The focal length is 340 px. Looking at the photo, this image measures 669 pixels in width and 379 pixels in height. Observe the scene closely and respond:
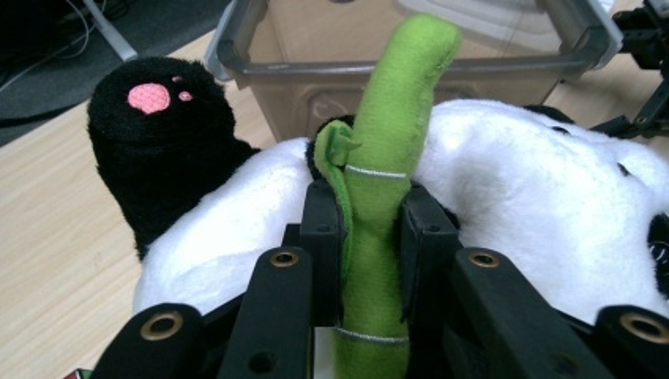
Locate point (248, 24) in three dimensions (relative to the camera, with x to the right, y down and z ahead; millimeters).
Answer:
(-64, -123, 253)

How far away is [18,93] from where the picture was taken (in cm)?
148.5

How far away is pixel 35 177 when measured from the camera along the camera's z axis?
350 mm

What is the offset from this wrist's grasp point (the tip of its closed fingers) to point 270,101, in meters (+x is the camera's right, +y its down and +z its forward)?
(-0.058, -0.075, 0.148)

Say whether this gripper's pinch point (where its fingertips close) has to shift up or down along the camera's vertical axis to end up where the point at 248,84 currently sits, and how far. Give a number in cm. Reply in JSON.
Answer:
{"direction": "up", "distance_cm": 7.5}

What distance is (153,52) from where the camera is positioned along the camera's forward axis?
1.58m

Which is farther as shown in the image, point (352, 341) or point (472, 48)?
point (472, 48)

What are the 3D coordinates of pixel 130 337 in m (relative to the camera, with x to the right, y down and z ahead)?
(-0.032, 0.023, 0.053)

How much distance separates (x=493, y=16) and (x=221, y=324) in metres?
0.49

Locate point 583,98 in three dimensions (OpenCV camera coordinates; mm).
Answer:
(254, -93, 347)

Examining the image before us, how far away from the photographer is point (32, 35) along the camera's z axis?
1.57 metres

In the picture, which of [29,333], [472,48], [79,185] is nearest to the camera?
[29,333]

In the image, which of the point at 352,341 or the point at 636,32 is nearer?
the point at 352,341

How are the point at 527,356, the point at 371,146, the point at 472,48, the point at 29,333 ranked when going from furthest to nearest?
the point at 472,48 → the point at 29,333 → the point at 371,146 → the point at 527,356

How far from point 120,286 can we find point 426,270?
283mm

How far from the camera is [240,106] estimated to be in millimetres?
381

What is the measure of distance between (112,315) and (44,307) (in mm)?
60

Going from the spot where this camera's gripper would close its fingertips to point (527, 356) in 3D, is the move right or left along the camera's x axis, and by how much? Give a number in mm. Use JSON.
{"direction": "right", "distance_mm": 17}

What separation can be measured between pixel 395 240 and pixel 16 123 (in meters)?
1.85

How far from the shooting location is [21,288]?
28.1 centimetres

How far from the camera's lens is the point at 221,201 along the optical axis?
9.9 centimetres

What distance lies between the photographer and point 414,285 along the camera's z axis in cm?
7.8

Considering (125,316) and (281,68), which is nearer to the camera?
(281,68)

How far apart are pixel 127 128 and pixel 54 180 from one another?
0.34m

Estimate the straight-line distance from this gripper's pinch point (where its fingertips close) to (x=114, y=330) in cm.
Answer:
24.6

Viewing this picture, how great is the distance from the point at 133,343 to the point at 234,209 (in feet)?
0.16

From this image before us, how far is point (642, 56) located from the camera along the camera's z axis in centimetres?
30.0
